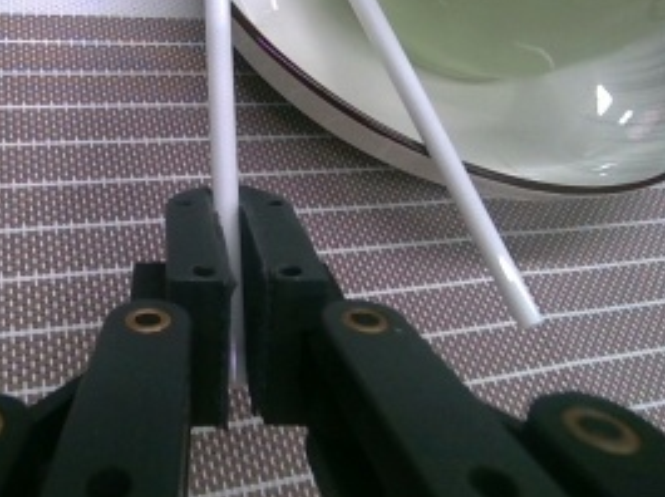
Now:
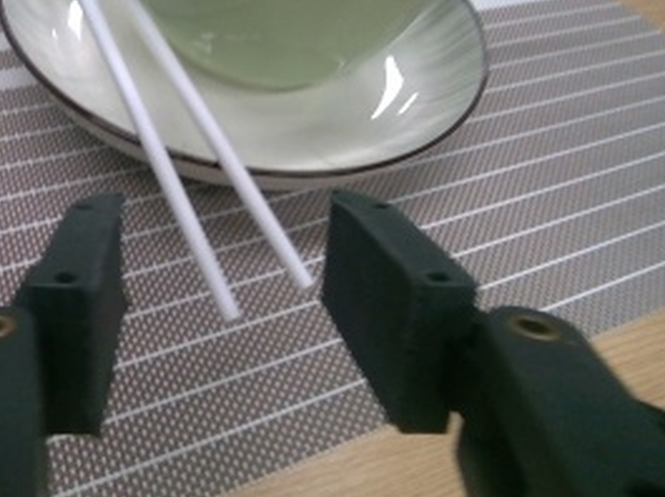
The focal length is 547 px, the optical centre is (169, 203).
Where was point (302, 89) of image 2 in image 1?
[490, 83]
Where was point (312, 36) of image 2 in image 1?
[555, 23]
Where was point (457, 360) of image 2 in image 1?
on the gripper
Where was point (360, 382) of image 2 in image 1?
hidden
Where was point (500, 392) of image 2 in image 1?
on the gripper
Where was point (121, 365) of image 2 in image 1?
hidden
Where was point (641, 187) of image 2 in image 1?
out of view
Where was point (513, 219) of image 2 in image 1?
out of view
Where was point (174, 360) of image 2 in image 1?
hidden
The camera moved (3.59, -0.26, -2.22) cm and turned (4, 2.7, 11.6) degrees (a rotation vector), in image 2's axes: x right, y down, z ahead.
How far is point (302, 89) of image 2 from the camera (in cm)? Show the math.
In image 1: (490, 83)
Lens distortion: small
With the camera's turn undone = (490, 83) rotated by (-4, -2.7, -11.6) degrees = (426, 68)
Shift in x = 426 - 302 = 124 px
Pixels from centre = 426 - 169 = 257 px
Depth = (focal length × move right - pixels from centre × move ahead) / shift = (547 × 3.59 - 257 × (-2.22)) / 124 = (1963.73 - (-570.54)) / 124 = 2534.27 / 124 = 20.4 cm
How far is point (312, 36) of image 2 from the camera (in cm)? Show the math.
In image 1: (555, 23)
Lens distortion: small
With the camera's turn undone = (555, 23) rotated by (-4, -2.7, -11.6) degrees = (472, 2)
Shift in x = 472 - 312 = 160 px
Pixels from centre = 472 - 169 = 303 px
Depth = (focal length × move right - pixels from centre × move ahead) / shift = (547 × 3.59 - 303 × (-2.22)) / 160 = (1963.73 - (-672.66)) / 160 = 2636.39 / 160 = 16.5 cm
